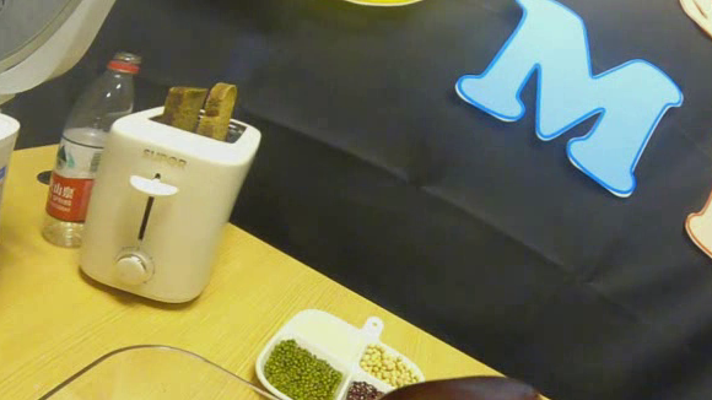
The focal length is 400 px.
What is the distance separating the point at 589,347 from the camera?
570mm

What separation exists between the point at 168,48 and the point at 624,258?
33.83 inches

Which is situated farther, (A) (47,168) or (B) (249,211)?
(B) (249,211)

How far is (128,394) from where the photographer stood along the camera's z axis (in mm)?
199

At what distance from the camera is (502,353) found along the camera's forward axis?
0.594 m

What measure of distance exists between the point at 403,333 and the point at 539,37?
0.575m

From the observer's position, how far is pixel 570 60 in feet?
1.828

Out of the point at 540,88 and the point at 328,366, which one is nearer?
the point at 328,366

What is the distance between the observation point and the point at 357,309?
1.541ft

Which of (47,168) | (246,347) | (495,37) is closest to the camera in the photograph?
(246,347)

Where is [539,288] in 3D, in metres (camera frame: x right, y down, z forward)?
(0.304, 0.150, 0.586)

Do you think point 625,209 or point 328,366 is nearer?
point 328,366

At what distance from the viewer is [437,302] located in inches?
23.85

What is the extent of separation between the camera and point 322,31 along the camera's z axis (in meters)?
0.567

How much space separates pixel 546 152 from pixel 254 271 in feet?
1.570

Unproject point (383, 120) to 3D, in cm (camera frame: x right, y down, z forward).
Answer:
(4.1, -13.8, 58.7)

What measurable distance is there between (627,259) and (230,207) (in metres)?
0.632

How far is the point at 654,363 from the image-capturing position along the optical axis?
0.538 m

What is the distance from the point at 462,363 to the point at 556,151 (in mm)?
401

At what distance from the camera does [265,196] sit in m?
0.607

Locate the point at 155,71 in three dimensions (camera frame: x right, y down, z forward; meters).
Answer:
(-0.324, -0.270, 0.576)

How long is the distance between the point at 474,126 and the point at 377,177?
0.573 ft

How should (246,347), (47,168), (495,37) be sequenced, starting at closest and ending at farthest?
(246,347) < (47,168) < (495,37)
